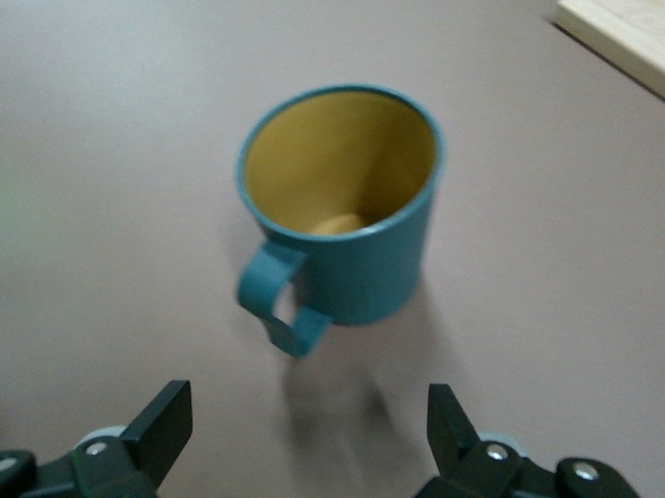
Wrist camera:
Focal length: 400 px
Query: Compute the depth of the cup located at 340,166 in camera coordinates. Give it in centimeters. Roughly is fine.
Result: 22 cm.
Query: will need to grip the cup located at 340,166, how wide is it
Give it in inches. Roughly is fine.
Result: 3 in.
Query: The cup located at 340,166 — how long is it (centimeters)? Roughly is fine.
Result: 12 cm.
